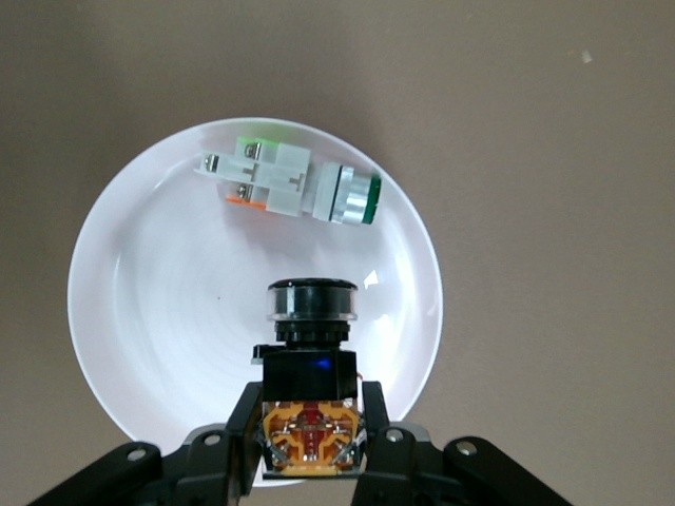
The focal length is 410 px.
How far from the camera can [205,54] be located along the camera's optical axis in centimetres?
20.6

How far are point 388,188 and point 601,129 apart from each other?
0.392 feet

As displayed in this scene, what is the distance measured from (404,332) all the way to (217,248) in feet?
0.348

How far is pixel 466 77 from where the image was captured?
0.683ft

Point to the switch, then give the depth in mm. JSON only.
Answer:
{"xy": [312, 385], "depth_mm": 143}

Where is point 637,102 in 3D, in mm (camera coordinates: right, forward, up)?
(154, 210, 79)

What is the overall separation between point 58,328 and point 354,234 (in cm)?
16.7

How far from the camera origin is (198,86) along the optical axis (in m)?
0.208

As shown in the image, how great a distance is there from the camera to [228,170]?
17.5cm

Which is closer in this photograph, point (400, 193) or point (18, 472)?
point (400, 193)

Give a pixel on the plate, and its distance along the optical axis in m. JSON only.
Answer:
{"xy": [148, 306], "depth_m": 0.213}

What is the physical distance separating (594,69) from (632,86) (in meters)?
0.022

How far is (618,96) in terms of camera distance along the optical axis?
20.9 cm

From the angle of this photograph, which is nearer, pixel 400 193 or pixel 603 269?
pixel 400 193

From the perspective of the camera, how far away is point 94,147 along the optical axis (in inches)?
8.26

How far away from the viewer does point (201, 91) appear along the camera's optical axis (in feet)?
0.682

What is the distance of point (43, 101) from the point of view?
0.681 feet

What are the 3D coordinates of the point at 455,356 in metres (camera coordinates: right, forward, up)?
(0.063, 0.221, -0.056)
